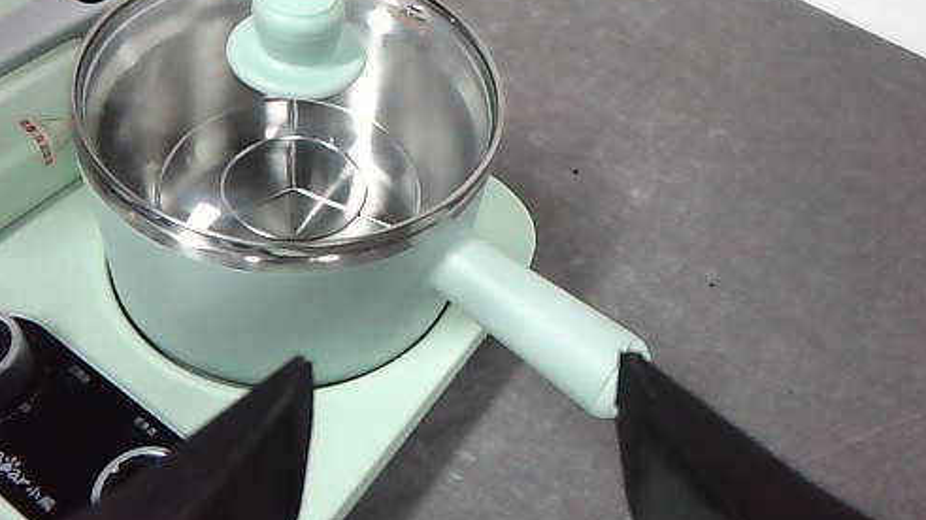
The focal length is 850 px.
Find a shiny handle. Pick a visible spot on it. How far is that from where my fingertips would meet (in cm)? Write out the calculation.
Where the fingertips would meet: at (470, 383), depth ≈ 12.3 cm
Shiny handle: at (555, 332), depth ≈ 29.7 cm
Forward = object depth − fingertip depth = 29.7 − 12.3 = 17.4 cm
Right of the fingertips ≈ 3.1 cm
Down from the fingertips ≈ 2.4 cm
Distance = √(forward² + right² + down²) = √(17.4² + 3.1² + 2.4²) = 17.8 cm
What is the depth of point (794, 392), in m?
0.436
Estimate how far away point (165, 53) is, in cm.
34.8
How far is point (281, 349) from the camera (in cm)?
31.1
